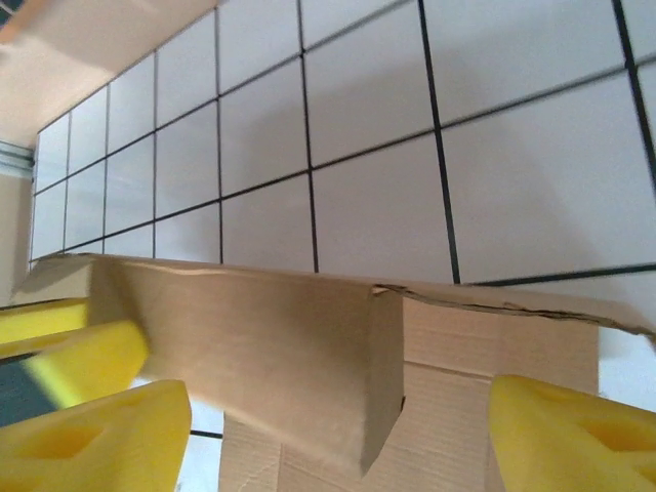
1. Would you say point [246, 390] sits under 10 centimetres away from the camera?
no
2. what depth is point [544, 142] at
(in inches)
That's 8.6 inches.
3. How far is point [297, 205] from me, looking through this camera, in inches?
About 12.3 inches.
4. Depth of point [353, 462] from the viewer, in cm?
The depth is 10.1 centimetres.
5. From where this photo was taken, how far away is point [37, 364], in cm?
I'd say 11.7 centimetres.
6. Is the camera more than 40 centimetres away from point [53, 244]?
yes
